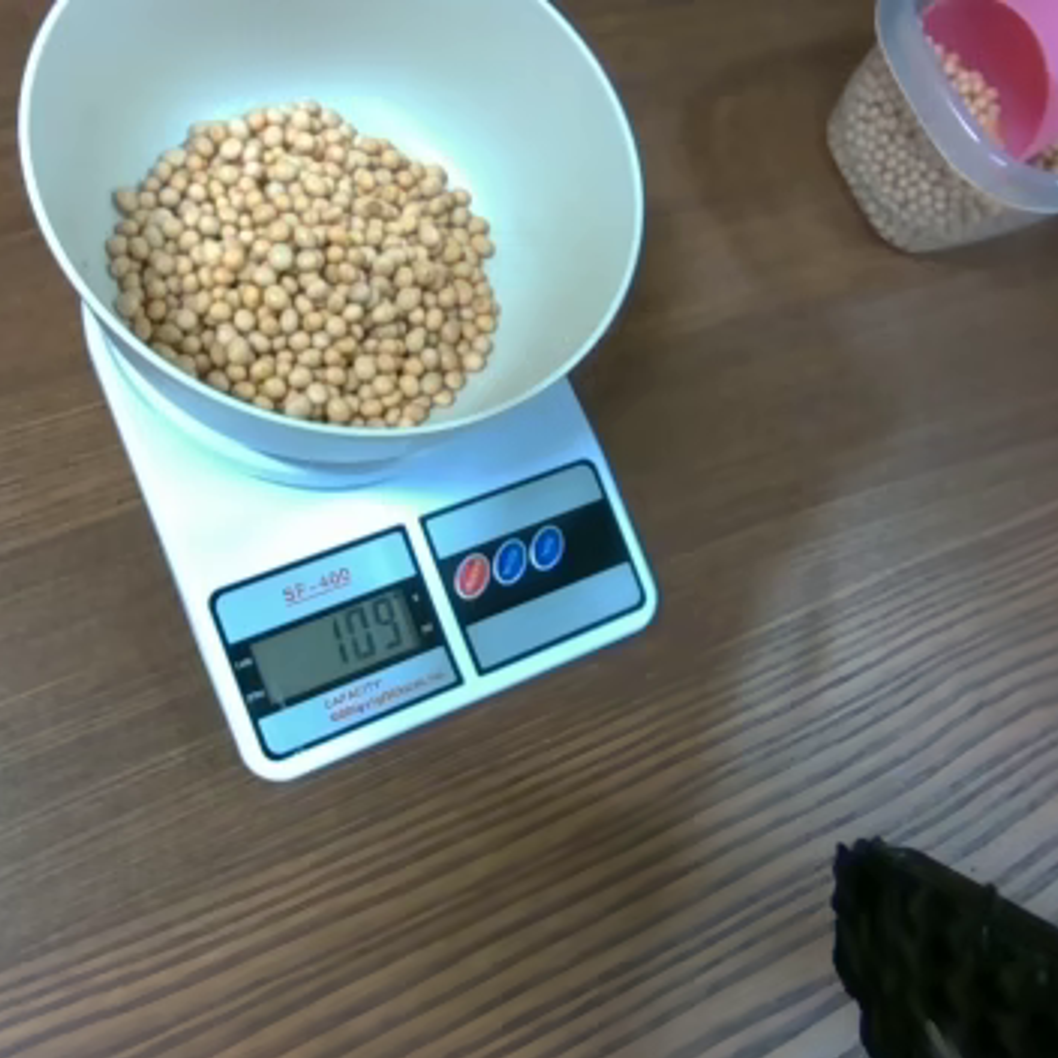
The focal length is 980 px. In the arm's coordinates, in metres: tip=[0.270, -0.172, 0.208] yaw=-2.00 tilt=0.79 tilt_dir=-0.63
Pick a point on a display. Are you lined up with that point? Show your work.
Display: at (341, 644)
Spot straight below the gripper: (265, 864)
Gap right in the picture ≈ 0.020 m
Gap up in the picture ≈ 0.066 m
Picture right, in the arm's axes = (cos(yaw), sin(yaw)) = (cos(-2.00), sin(-2.00)) = (-0.416, -0.909)
Picture up, in the arm's axes = (-sin(yaw), cos(yaw)) = (0.909, -0.416)
Move = gap right × picture right + gap up × picture up = 0.020 × (-0.416, -0.909) + 0.066 × (0.909, -0.416) = (0.052, -0.046) m
Goal = tip + move = (0.270, -0.172) + (0.052, -0.046) = (0.322, -0.218) m
Length of the move = √(0.052² + (-0.046)²) = 0.069 m
Lined up (within 0.02 m)? 0.069 ≥ 0.02, so no
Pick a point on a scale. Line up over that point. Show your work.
Scale: at (401, 584)
Spot straight below the gripper: (265, 864)
Gap right in the picture ≈ 0.038 m
Gap up in the picture ≈ 0.087 m
Picture right, in the arm's axes = (cos(yaw), sin(yaw)) = (cos(-2.00), sin(-2.00)) = (-0.416, -0.909)
Picture up, in the arm's axes = (-sin(yaw), cos(yaw)) = (0.909, -0.416)
Move = gap right × picture right + gap up × picture up = 0.038 × (-0.416, -0.909) + 0.087 × (0.909, -0.416) = (0.063, -0.071) m
Goal = tip + move = (0.270, -0.172) + (0.063, -0.071) = (0.333, -0.243) m
Length of the move = √(0.063² + (-0.071)²) = 0.095 m
Lined up to begin with (within 0.02 m)? 0.095 ≥ 0.02, so no
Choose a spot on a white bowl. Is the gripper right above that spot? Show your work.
White bowl: at (455, 76)
Spot straight below the gripper: (265, 864)
Gap right in the picture ≈ 0.045 m
Gap up in the picture ≈ 0.243 m
Picture right, in the arm's axes = (cos(yaw), sin(yaw)) = (cos(-2.00), sin(-2.00)) = (-0.416, -0.909)
Picture up, in the arm's axes = (-sin(yaw), cos(yaw)) = (0.909, -0.416)
Move = gap right × picture right + gap up × picture up = 0.045 × (-0.416, -0.909) + 0.243 × (0.909, -0.416) = (0.202, -0.142) m
Goal = tip + move = (0.270, -0.172) + (0.202, -0.142) = (0.472, -0.314) m
Length of the move = √(0.202² + (-0.142)²) = 0.247 m
Lined up (within 0.02 m)? 0.247 ≥ 0.02, so no
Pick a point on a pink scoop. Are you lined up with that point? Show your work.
Pink scoop: at (1050, 58)
Spot straight below the gripper: (265, 864)
Gap right in the picture ≈ 0.265 m
Gap up in the picture ≈ 0.280 m
Picture right, in the arm's axes = (cos(yaw), sin(yaw)) = (cos(-2.00), sin(-2.00)) = (-0.416, -0.909)
Picture up, in the arm's axes = (-sin(yaw), cos(yaw)) = (0.909, -0.416)
Move = gap right × picture right + gap up × picture up = 0.265 × (-0.416, -0.909) + 0.280 × (0.909, -0.416) = (0.144, -0.357) m
Goal = tip + move = (0.270, -0.172) + (0.144, -0.357) = (0.414, -0.529) m
Length of the move = √(0.144² + (-0.357)²) = 0.385 m
Lined up (within 0.02 m)? 0.385 ≥ 0.02, so no
